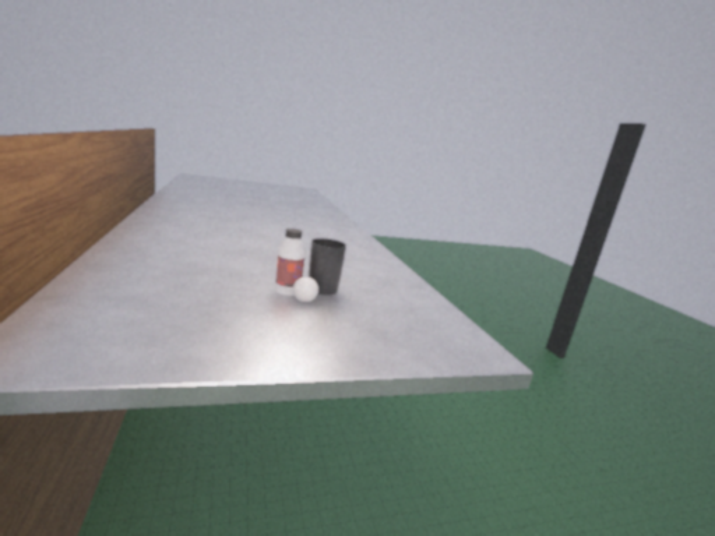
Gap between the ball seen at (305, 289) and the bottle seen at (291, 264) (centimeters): 0.8
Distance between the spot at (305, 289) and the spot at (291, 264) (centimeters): 5.7
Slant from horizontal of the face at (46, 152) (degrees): 90
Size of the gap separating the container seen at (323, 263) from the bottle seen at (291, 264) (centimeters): 1.1
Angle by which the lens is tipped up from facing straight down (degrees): 73
